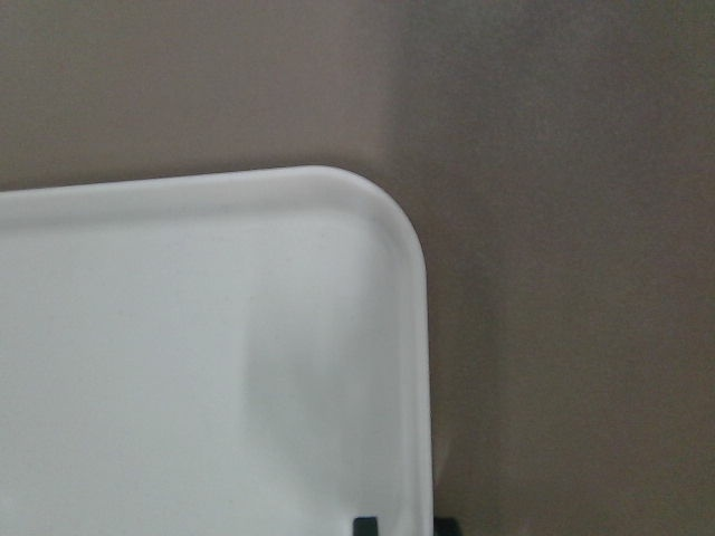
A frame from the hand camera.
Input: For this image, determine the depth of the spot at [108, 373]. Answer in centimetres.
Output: 17.8
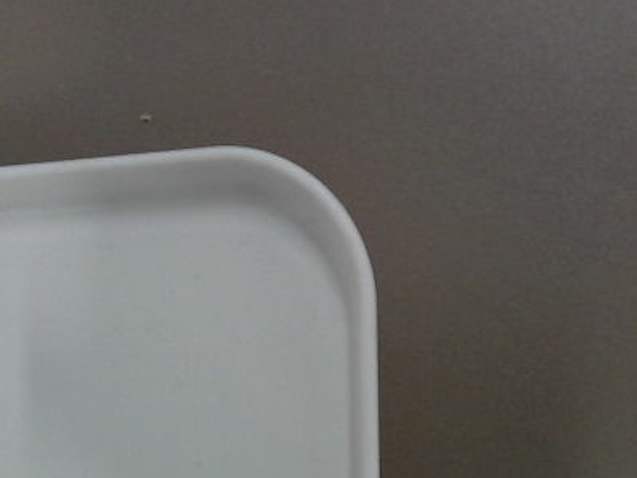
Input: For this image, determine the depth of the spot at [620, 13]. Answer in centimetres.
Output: 21.7
